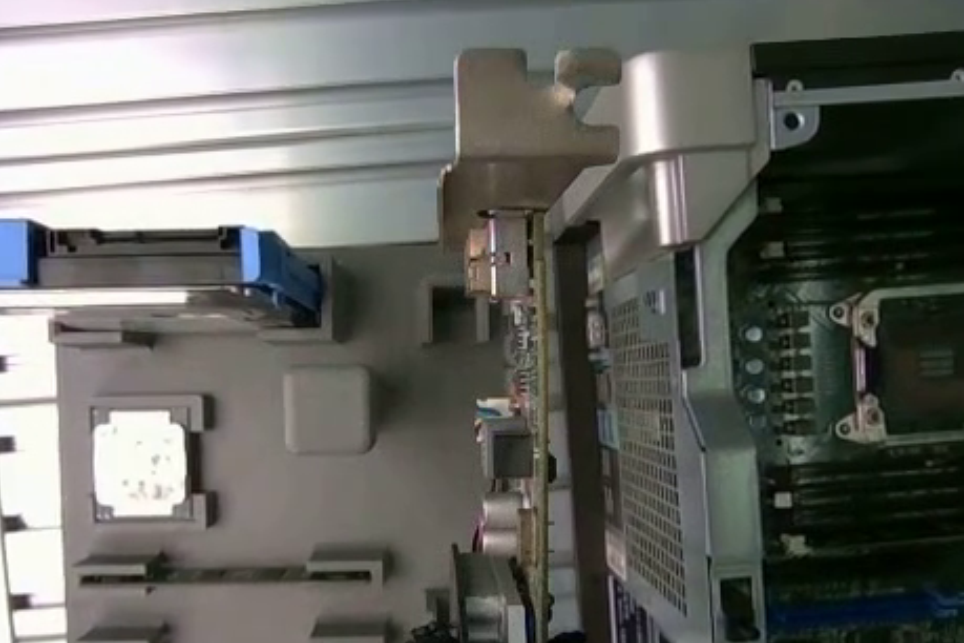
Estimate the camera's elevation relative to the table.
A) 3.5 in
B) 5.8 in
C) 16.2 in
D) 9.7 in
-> C
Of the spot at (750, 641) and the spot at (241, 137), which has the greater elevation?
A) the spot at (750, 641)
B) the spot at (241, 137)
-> A
